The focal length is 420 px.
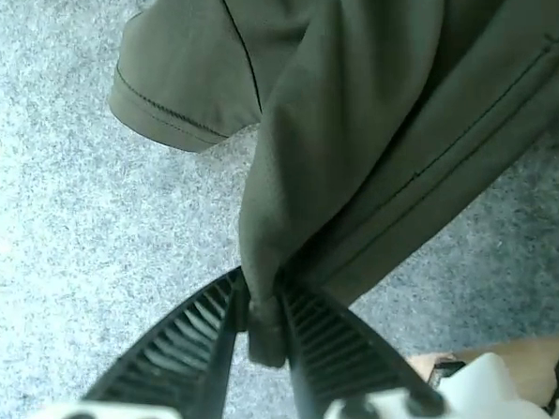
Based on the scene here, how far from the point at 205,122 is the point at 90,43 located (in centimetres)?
9.9

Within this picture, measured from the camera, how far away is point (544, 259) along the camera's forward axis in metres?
0.188

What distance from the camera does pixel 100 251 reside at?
270mm

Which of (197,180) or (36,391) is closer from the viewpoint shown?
(197,180)

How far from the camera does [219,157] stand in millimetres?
235

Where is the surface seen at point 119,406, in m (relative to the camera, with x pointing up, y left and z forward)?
(-0.036, 0.029, 0.078)

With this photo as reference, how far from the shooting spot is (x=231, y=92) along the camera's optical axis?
0.696ft

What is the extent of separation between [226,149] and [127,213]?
78 mm

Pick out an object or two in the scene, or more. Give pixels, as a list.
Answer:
- shirt (360,121)

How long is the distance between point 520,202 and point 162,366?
0.557 feet

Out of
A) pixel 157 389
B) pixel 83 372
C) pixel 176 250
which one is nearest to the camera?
pixel 157 389

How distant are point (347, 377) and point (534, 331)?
0.147 m

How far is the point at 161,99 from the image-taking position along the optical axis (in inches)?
8.40

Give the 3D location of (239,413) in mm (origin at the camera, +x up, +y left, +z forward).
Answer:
(-119, 23, 248)

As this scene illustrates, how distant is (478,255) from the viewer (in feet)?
0.644

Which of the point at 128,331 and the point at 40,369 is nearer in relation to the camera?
the point at 128,331

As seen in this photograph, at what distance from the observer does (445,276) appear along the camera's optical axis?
0.201 m

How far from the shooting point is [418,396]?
7.9 cm
